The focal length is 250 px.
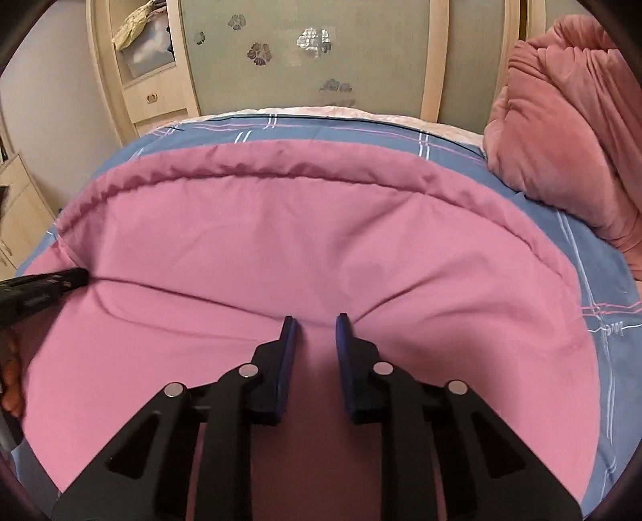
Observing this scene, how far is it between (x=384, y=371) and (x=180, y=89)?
105.2 centimetres

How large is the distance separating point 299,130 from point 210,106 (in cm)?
51.7

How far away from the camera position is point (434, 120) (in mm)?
557

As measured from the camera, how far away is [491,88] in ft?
1.412

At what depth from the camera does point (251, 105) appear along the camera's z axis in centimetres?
66.2

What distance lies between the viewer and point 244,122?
1.546ft

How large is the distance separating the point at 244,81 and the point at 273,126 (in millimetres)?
356

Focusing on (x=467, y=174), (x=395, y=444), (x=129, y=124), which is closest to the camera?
(x=395, y=444)

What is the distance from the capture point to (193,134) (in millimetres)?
472

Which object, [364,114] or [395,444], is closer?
[395,444]

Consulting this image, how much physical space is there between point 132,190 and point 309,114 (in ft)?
1.534

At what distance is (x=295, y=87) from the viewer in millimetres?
593

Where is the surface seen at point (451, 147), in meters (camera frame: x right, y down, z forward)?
(0.269, -0.230, 0.404)

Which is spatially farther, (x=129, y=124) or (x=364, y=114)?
(x=129, y=124)

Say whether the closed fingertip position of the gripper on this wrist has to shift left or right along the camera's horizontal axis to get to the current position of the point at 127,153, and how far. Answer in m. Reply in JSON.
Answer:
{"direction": "left", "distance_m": 0.507}

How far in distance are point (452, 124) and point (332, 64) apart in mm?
383

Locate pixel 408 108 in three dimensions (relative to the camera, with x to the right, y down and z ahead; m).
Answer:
(0.257, -0.435, 0.565)

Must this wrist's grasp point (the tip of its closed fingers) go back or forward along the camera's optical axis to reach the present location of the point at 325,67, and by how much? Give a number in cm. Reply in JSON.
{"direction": "forward", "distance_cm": 39.8}

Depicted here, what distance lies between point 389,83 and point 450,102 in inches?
7.34

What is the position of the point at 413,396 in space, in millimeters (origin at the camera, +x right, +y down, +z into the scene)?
(27, 38, 58)

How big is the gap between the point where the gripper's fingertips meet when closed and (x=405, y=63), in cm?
68.9

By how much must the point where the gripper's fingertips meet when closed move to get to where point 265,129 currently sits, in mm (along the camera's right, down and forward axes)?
(-103, -298, 300)

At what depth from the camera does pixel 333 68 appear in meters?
0.525

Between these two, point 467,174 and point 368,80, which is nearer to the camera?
point 467,174

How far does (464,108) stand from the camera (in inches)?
20.20

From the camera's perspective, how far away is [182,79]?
1.899 feet

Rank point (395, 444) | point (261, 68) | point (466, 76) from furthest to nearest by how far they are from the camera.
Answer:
point (261, 68) → point (466, 76) → point (395, 444)
